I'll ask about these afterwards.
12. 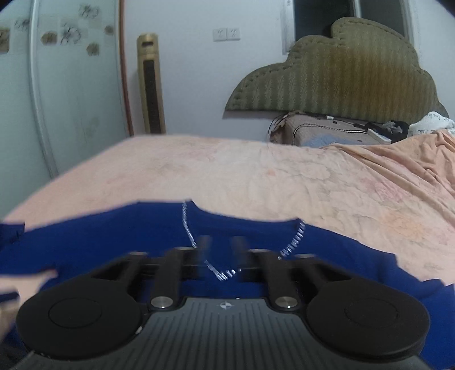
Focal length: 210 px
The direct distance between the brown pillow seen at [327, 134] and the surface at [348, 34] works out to 33.9 in.
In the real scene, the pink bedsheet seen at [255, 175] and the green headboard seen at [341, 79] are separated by 46.8 in, point to point.
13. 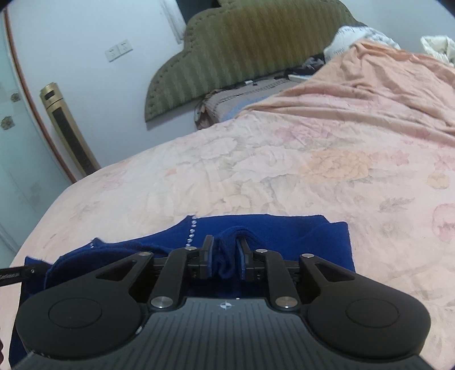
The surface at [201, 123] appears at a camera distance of 47.0 in.
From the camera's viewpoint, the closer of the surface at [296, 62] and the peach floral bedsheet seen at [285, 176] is the peach floral bedsheet seen at [285, 176].
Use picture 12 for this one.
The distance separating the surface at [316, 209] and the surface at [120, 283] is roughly 13.7 in.
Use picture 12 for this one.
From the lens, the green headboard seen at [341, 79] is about 43.7 in away.
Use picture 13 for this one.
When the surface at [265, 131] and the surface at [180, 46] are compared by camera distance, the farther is the surface at [180, 46].
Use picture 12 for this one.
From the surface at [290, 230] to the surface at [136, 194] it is 11.3 in.
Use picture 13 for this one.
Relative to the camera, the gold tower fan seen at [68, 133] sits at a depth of 36.7 in.
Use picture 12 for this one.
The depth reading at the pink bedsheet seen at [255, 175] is 17.5 in.
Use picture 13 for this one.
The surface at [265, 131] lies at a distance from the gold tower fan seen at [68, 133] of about 44.0 in.
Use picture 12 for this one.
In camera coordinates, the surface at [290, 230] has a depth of 11.9 in.
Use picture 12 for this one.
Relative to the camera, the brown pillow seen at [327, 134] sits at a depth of 32.3 in.
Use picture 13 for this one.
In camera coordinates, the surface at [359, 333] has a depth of 1.5 in.
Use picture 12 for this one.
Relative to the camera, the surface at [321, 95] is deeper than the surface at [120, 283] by 44.3 in.
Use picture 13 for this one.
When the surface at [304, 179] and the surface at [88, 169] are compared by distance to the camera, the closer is the surface at [304, 179].
